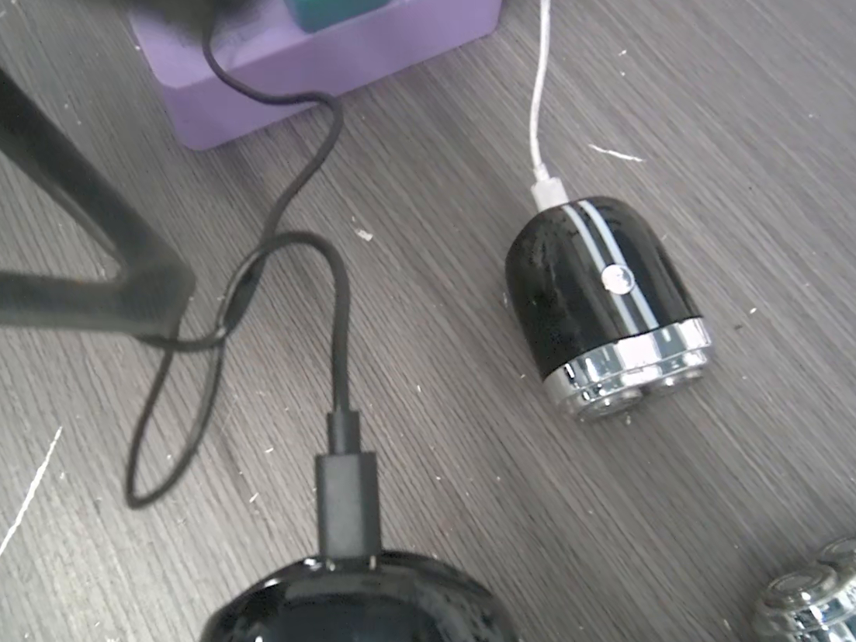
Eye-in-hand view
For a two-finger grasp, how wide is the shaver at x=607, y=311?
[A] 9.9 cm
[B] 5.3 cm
B
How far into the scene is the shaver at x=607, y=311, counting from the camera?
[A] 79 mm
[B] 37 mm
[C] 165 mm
C
